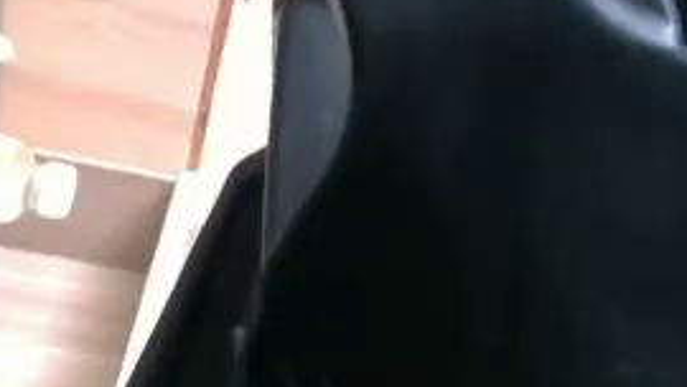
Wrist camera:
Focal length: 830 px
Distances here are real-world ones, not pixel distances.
Operator: Can you measure pixel column 8, row 288 to pixel column 128, row 192?
Robot: ~0.18m
Operator: How far does the camera sit from pixel column 8, row 288?
Robot: It's 1.00m away.
Operator: What's the range from the camera to pixel column 128, row 52?
Robot: Depth: 1.00m.
Operator: Is the camera more than 0.8m away from pixel column 143, row 14?
Robot: yes
